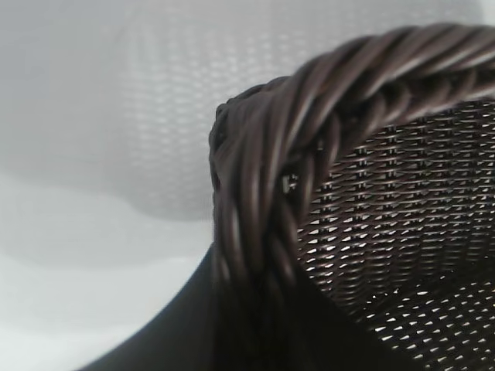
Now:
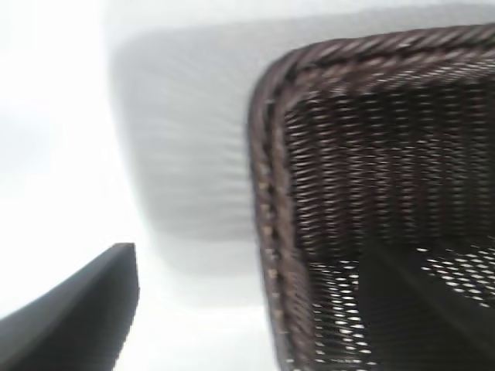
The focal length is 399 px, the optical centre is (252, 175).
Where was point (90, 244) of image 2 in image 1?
out of view
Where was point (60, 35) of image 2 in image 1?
out of view
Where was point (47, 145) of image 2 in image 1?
out of view
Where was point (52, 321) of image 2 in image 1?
on the gripper
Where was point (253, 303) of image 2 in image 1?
hidden
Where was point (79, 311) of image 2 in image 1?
on the gripper
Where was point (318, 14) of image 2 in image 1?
out of view
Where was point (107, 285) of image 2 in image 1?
on the gripper
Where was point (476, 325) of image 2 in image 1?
on the gripper
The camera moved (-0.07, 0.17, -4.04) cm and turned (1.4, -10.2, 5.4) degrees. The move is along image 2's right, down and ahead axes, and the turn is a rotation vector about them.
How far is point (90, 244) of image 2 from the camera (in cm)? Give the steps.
In image 1: out of view, so can't triangulate
Depth ≈ 29.7 cm
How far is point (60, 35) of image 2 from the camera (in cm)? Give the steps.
In image 1: out of view, so can't triangulate
Depth ≈ 26.7 cm
